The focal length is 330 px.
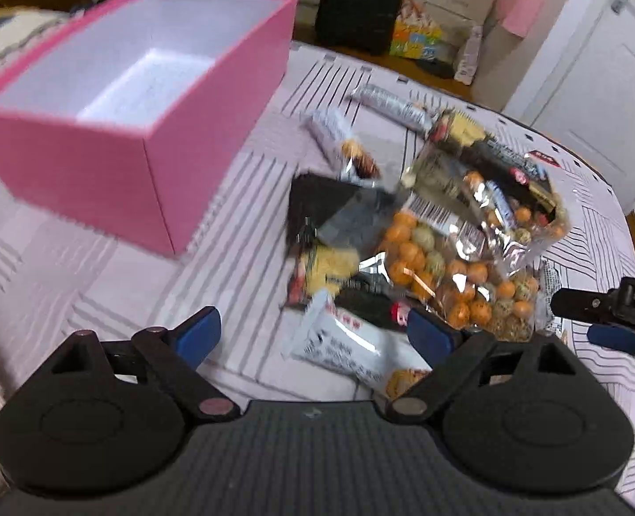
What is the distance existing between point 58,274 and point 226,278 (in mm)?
129

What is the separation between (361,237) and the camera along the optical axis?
0.219 meters

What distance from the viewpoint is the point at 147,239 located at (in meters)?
0.198

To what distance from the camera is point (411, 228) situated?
0.223m

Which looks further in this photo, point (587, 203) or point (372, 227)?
point (587, 203)

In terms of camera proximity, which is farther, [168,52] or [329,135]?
[168,52]

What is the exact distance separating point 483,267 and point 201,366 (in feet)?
0.646

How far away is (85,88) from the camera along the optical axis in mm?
260

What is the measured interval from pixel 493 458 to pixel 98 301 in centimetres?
22.4

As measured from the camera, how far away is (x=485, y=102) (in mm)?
1234

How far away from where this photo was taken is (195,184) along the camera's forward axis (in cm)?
20.4

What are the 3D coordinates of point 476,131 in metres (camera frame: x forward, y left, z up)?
(0.231, -0.130, 0.100)

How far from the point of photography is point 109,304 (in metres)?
0.185

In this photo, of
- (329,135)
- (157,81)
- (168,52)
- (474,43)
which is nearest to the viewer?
(329,135)

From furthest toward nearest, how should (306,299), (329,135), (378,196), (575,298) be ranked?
(329,135) → (378,196) → (306,299) → (575,298)

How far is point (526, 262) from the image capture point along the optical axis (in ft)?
0.688

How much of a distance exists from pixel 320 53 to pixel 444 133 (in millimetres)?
296

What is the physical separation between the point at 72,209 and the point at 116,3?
255 mm

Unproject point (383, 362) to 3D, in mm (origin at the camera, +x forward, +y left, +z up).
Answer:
(178, -37, -59)

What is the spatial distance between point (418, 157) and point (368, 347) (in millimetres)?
157

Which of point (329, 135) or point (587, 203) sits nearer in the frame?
point (329, 135)

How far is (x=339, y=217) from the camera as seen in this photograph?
216 mm

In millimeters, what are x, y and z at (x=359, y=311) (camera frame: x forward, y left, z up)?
(206, -27, -34)
